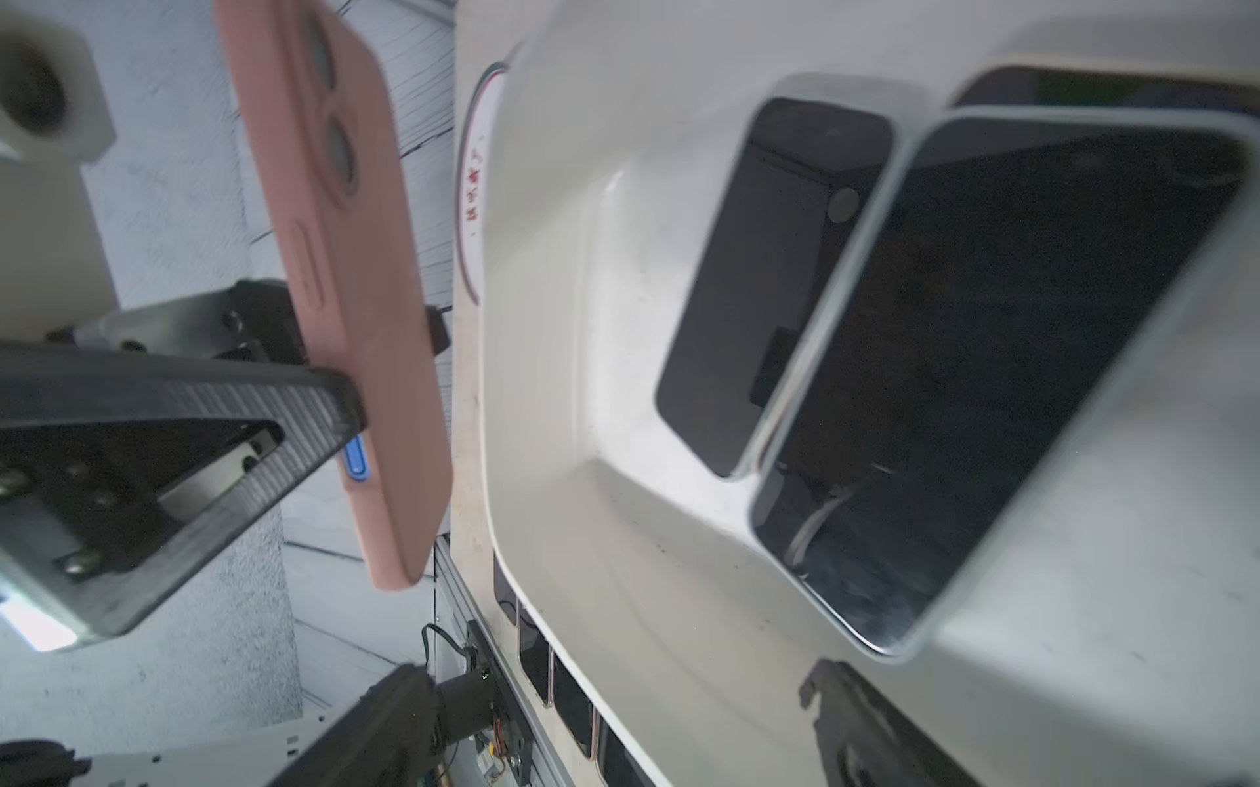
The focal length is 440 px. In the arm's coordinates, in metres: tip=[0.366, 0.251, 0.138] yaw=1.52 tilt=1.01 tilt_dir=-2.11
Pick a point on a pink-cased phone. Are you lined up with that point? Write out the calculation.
Pink-cased phone: at (308, 80)
Where the gripper would land, going straight down: (857, 566)
Error right in the picture: about -0.049 m
Error up in the picture: about 0.119 m
Picture right, in the arm's axes = (cos(yaw), sin(yaw)) = (cos(1.52), sin(1.52)) = (0.051, 0.999)
Picture up, in the arm's axes = (-sin(yaw), cos(yaw)) = (-0.999, 0.051)
Move = error right * picture right + error up * picture up = -0.049 * (0.051, 0.999) + 0.119 * (-0.999, 0.051) = (-0.121, -0.043) m
Target = tip + move = (0.366, 0.251) + (-0.121, -0.043) = (0.245, 0.208) m
Length of the move = sqrt((-0.121)^2 + (-0.043)^2) = 0.128 m
Lined up (within 0.02 m)? 0.128 >= 0.02, so no
